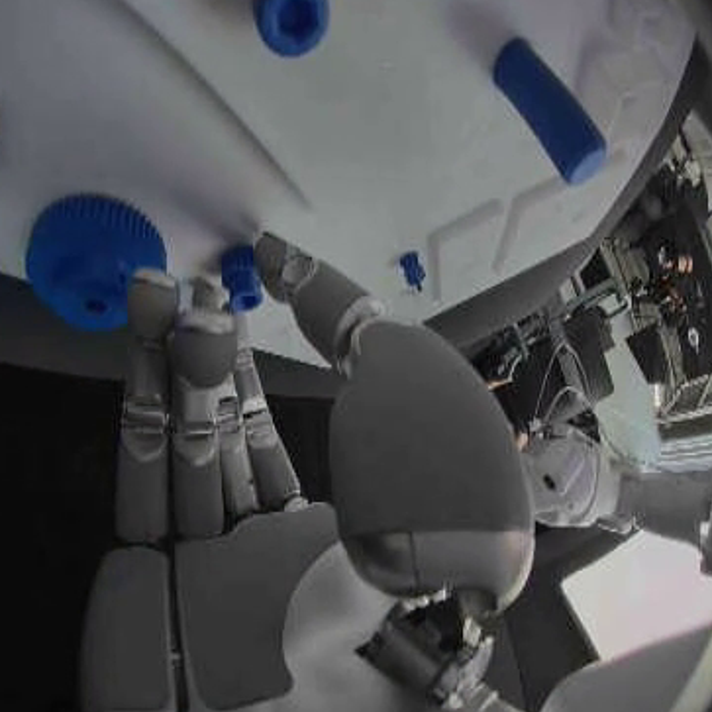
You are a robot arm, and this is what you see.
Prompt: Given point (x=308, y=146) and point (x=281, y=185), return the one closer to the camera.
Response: Point (x=308, y=146).

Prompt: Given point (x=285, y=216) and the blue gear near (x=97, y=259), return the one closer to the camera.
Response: The blue gear near (x=97, y=259).

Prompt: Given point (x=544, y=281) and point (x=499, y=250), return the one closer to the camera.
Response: Point (x=499, y=250).

